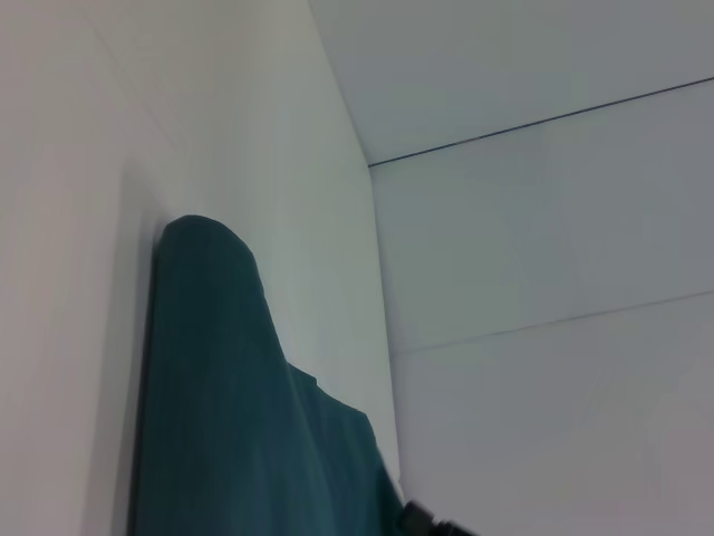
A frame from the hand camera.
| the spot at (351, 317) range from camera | 80 cm |
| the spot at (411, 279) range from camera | 107 cm |
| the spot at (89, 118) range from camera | 31 cm |
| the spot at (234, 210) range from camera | 48 cm |
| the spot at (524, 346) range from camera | 95 cm |
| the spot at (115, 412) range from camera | 28 cm |
